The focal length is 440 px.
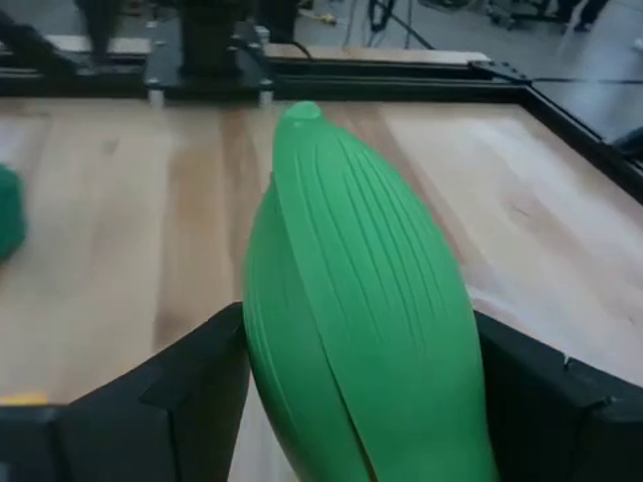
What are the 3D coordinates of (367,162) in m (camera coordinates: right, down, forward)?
(0.009, -0.016, 0.088)

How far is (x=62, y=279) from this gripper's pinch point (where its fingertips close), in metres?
0.209

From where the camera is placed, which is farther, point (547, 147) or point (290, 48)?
point (290, 48)

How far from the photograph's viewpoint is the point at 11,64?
0.407 m

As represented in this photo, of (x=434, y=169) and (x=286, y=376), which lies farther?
(x=434, y=169)

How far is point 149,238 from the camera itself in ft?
0.922

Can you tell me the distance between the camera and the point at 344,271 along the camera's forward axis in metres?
0.074

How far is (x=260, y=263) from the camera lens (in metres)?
0.085

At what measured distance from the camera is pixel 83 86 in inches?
16.15

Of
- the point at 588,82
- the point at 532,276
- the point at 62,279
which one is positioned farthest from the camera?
the point at 588,82

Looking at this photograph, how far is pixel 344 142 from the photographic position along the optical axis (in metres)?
0.091

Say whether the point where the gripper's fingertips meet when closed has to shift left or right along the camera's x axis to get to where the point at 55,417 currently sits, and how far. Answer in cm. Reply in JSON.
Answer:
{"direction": "left", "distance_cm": 2.8}

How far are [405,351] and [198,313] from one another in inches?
7.51

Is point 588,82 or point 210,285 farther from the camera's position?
point 588,82

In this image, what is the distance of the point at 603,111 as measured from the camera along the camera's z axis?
279.7 centimetres

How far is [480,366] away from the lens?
8.1 cm

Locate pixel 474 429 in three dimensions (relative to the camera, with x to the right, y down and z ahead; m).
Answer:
(0.026, 0.033, 0.076)

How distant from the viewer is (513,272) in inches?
11.88

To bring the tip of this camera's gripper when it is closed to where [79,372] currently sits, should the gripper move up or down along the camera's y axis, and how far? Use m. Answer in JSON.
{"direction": "down", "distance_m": 0.045}

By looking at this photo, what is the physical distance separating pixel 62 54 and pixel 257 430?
0.394m

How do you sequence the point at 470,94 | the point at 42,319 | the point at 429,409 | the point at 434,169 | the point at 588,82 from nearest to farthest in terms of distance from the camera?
the point at 429,409 < the point at 42,319 < the point at 434,169 < the point at 470,94 < the point at 588,82

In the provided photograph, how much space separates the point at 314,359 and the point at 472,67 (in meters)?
0.566

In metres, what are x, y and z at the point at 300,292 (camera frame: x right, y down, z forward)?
(-0.004, 0.009, 0.076)

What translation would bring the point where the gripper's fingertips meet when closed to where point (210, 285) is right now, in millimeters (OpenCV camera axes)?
(-73, 7, 149)

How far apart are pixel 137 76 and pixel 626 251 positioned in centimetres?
45.3

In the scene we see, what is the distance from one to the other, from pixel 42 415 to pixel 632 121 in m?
3.397

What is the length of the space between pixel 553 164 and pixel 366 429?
430 mm
